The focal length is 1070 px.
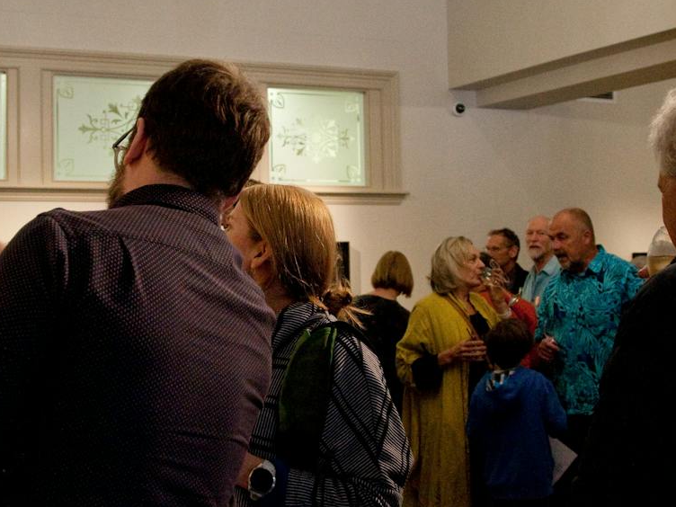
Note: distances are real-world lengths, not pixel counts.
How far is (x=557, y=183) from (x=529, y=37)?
65.0 inches

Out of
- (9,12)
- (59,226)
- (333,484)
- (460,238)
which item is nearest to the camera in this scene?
(59,226)

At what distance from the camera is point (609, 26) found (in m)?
6.91

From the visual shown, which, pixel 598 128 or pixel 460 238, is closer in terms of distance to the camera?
pixel 460 238

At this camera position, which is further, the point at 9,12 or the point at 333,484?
the point at 9,12

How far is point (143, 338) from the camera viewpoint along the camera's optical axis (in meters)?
1.20

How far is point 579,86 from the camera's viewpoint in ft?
25.0

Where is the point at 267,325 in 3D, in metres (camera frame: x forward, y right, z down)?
(1.43, -0.10, 0.10)

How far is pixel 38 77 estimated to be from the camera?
689cm

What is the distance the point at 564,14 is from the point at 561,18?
0.14 ft

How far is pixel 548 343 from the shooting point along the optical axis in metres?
4.88

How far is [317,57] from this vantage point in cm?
783

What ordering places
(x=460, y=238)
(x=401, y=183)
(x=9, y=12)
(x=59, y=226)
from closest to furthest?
1. (x=59, y=226)
2. (x=460, y=238)
3. (x=9, y=12)
4. (x=401, y=183)

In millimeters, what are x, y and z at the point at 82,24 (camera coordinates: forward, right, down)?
(7052, -1715, -1535)

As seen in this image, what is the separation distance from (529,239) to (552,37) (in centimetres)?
182

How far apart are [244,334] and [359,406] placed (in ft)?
2.02

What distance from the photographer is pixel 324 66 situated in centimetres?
781

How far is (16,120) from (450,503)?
3.96 meters

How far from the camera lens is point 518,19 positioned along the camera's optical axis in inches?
302

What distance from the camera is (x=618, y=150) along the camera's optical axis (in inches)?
362

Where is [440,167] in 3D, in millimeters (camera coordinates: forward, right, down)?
(8293, 773, -658)

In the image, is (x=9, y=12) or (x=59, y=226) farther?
(x=9, y=12)

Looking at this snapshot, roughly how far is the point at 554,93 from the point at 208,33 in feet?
8.33
